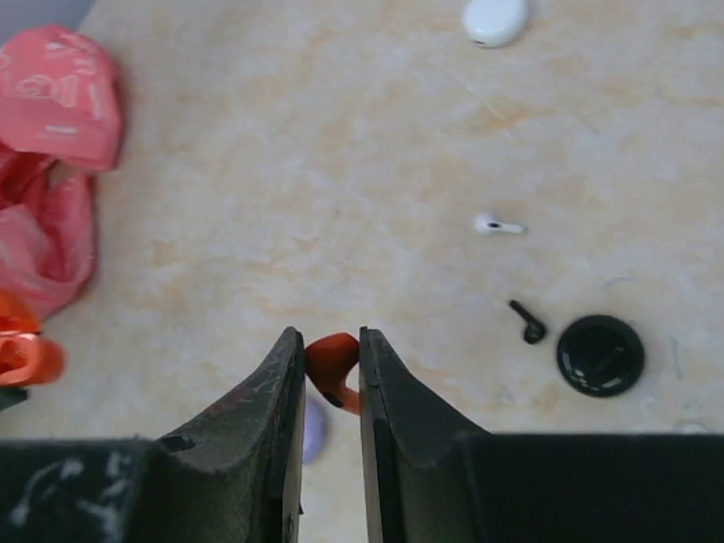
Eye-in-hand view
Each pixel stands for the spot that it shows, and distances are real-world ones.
Prompt: How far are point [296, 240] and point [103, 84] from each other?
Response: about 294 millimeters

Prompt: Is point [189, 395] further away from the camera than point [103, 84]?
Response: no

Prompt: Determine the additional camera distance of point [284, 137] over point [536, 128].
Response: about 89 millimeters

Prompt: Is point [162, 200] less than 280 millimeters away from where the picture was taken?
Response: no

Prompt: How far is point [284, 137] to point [189, 395]?
Response: about 235 millimeters

Prompt: Need depth of point [45, 161] from the camera.
Response: about 578 millimeters

